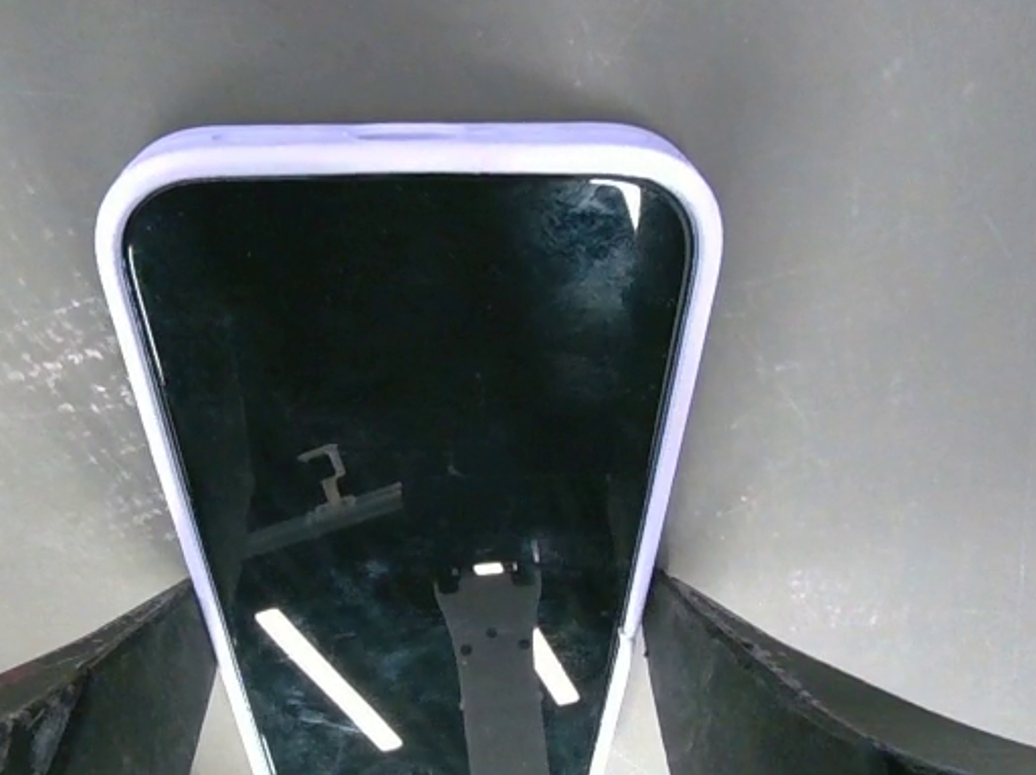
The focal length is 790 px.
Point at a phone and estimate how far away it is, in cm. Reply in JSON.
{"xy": [415, 340], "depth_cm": 10.5}
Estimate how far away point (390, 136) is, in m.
0.092
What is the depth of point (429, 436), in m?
0.115
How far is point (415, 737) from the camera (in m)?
0.160
